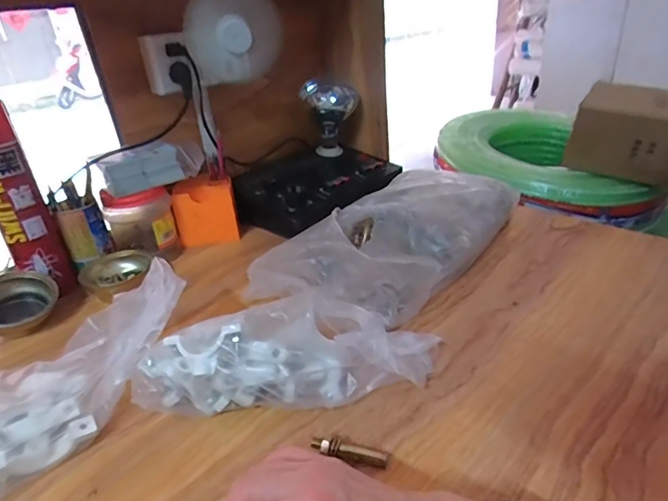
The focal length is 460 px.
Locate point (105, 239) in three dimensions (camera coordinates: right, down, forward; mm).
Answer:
(-348, -18, 700)

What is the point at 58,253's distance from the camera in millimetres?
653

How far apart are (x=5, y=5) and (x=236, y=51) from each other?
31.3 cm

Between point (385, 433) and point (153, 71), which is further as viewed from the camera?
point (153, 71)

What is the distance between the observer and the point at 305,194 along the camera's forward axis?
0.793 metres

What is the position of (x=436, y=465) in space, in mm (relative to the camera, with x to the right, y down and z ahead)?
(86, 181, 384)

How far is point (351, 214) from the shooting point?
2.157ft

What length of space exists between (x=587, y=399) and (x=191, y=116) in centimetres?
72.0

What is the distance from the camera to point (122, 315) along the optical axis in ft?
1.590

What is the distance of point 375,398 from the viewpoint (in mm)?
454

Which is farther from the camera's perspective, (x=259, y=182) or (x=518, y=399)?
(x=259, y=182)

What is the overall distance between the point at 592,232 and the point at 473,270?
21.9 centimetres

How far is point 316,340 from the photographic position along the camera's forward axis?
1.367 ft

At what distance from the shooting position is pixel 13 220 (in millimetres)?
599

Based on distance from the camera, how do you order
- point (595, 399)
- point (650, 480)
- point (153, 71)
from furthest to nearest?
point (153, 71), point (595, 399), point (650, 480)

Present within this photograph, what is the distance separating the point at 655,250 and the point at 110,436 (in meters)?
0.741

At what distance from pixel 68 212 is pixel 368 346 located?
1.604ft

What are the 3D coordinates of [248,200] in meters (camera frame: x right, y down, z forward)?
(-0.155, -0.091, 0.832)

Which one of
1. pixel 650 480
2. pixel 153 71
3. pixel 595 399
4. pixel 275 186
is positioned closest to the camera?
pixel 650 480

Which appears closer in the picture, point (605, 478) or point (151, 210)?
point (605, 478)

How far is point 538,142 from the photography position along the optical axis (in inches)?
49.44

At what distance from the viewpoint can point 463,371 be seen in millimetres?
483

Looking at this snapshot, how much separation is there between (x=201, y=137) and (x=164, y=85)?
0.122 meters
